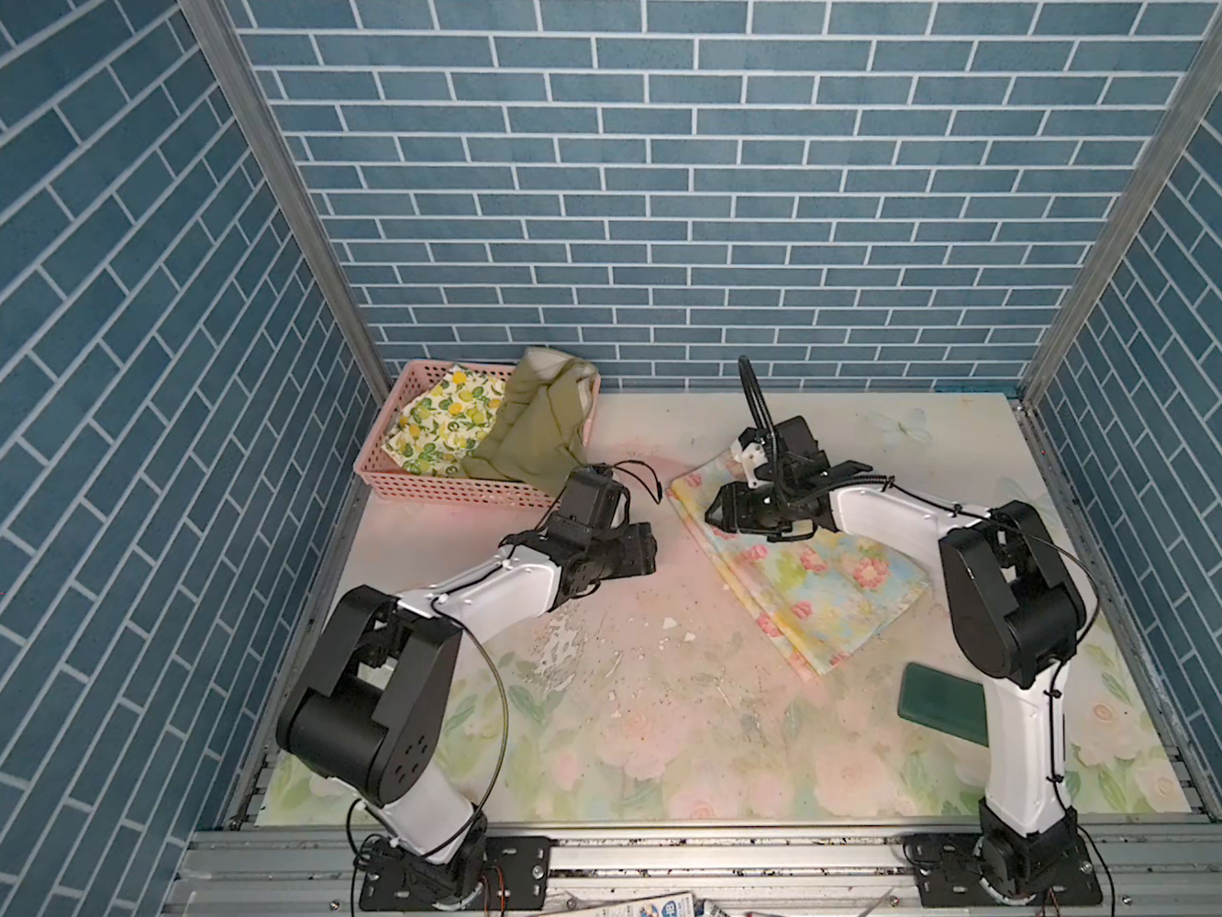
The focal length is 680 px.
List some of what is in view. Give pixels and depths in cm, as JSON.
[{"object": "pastel floral skirt", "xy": [826, 593], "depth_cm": 96.6}, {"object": "pink plastic basket", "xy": [486, 432], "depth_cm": 114.9}, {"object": "aluminium front rail", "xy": [1211, 915], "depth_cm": 77.6}, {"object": "olive green skirt", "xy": [538, 432], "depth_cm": 107.5}, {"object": "lemon print skirt", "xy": [427, 422], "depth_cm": 114.3}]
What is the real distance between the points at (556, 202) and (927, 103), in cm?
52.6
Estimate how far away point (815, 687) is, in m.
0.895
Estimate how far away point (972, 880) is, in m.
0.741
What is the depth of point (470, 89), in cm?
86.8
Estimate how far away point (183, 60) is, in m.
0.776
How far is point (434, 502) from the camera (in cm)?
106.8
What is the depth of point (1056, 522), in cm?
107.2
